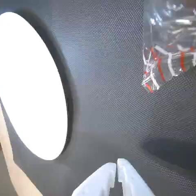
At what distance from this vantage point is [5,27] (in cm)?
17.5

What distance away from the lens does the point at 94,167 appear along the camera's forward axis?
154 mm

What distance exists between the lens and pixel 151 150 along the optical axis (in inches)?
4.42

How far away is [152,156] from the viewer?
11.3 cm

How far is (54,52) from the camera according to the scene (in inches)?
5.62

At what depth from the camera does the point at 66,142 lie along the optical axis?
169 mm

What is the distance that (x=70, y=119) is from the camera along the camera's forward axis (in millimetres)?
155

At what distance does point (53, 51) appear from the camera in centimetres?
14.3
